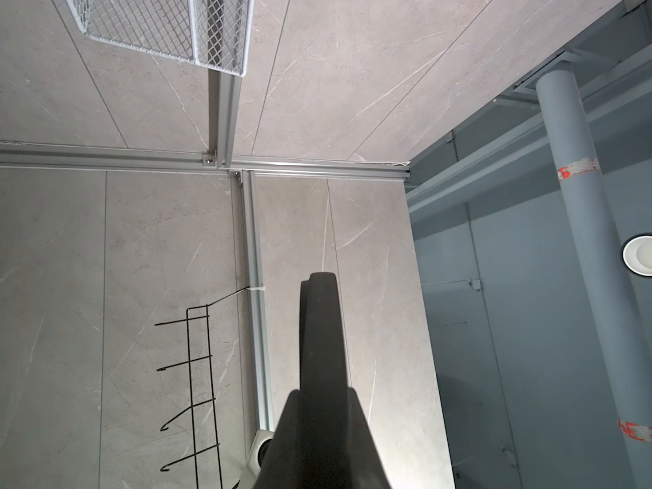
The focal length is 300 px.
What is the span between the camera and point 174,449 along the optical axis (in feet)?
1.91

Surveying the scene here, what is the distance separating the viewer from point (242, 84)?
480 mm

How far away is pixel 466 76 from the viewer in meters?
0.53

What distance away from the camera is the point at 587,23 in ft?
1.49

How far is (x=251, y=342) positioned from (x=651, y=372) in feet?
5.77

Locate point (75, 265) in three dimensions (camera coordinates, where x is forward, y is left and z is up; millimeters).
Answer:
(582, 492, -38)

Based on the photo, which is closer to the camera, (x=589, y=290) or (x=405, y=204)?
(x=405, y=204)

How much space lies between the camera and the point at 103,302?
0.59 meters

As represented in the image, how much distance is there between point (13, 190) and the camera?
56.6 centimetres

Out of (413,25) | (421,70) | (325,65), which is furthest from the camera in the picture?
(421,70)

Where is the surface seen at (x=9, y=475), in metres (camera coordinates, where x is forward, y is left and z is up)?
(0.497, 0.524, -0.358)

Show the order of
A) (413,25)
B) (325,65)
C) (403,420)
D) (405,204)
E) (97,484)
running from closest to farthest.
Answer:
(413,25) → (325,65) → (97,484) → (403,420) → (405,204)

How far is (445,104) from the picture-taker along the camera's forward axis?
0.61 metres

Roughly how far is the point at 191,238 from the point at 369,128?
46.1 centimetres

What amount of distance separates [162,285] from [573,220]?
1852mm

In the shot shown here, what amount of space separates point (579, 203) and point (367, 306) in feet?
4.58

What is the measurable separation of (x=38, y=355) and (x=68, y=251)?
0.598 ft

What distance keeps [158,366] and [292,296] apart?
30.5 cm

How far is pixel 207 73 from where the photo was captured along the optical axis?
1.480 feet

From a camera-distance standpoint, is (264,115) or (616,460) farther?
(616,460)

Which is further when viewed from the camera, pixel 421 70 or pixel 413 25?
pixel 421 70

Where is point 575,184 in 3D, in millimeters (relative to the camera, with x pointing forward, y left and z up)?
(1510, -1258, 283)

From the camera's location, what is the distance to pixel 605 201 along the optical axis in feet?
4.82
